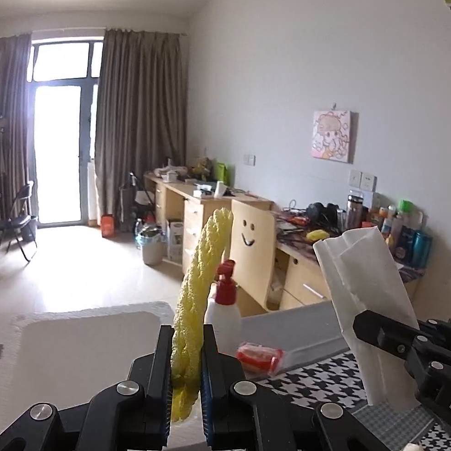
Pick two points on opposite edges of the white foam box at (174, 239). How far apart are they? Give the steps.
True span ~ 38.9 cm
Edges: (173, 261), (175, 220)
Span in pixels = sqrt((175 - 173)**2 + (261 - 220)**2) = 41 px
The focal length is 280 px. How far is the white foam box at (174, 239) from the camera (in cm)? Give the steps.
Distance from the camera = focal length * true span / span in pixels = 280 * 38.9 / 41 = 265.7 cm
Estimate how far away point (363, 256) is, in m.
0.134
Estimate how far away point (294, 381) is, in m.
0.405
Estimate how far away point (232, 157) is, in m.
2.495
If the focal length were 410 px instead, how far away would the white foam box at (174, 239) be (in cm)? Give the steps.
Distance from the camera = focal length * true span / span in pixels = 410 * 38.9 / 41 = 389.0 cm
